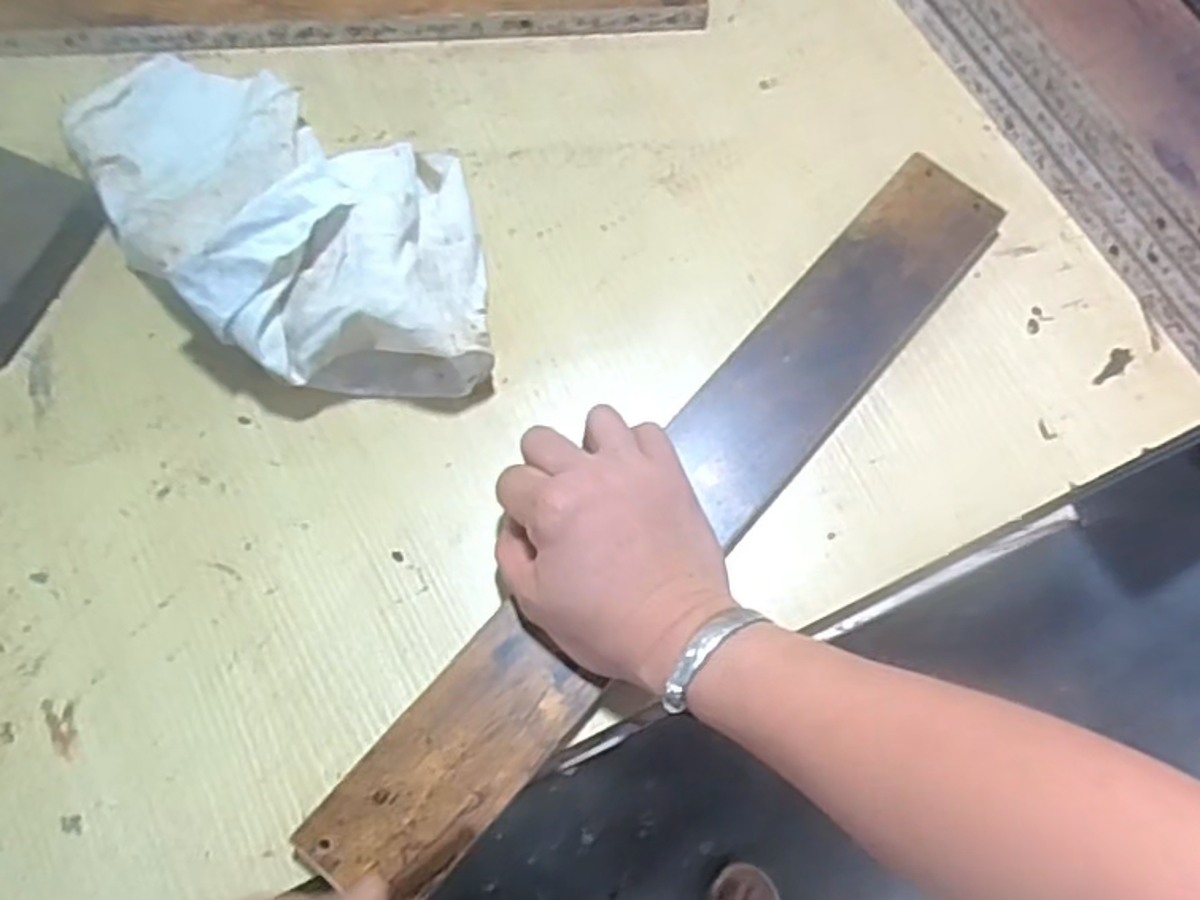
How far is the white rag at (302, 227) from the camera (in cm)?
44.1
